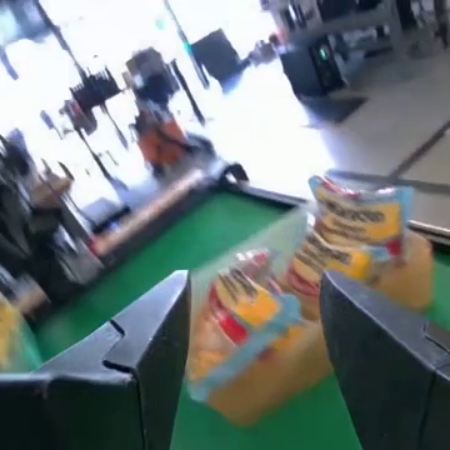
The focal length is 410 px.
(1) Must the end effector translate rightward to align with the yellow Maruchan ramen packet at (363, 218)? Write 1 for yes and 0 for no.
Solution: 1
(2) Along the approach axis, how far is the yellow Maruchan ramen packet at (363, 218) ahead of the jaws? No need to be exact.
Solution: 32 cm or so.
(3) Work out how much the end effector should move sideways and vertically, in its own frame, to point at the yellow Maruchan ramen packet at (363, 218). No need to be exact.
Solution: It's 14 cm to the right and 9 cm down.
